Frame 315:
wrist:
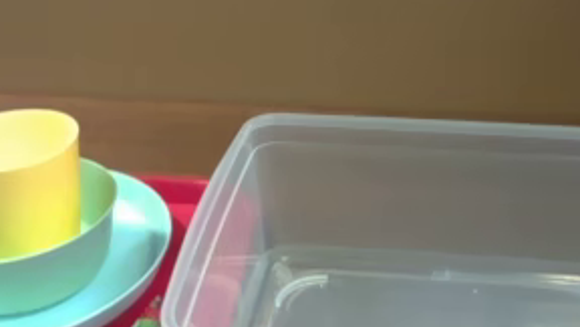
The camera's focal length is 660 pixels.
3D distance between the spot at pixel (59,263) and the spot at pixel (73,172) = 0.05 metres.
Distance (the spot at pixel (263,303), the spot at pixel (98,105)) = 0.34 metres.
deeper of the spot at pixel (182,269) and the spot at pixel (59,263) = The spot at pixel (59,263).
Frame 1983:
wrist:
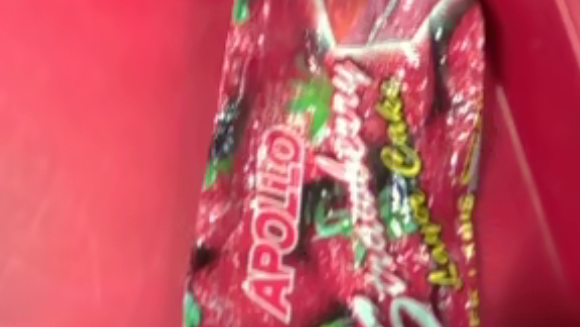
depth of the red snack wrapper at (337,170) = 0.12 metres.
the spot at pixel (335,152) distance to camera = 0.12 metres.
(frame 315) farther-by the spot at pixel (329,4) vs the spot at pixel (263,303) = 0.20 metres.
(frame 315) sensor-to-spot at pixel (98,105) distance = 0.64 metres.
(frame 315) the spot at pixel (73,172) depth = 0.36 metres.
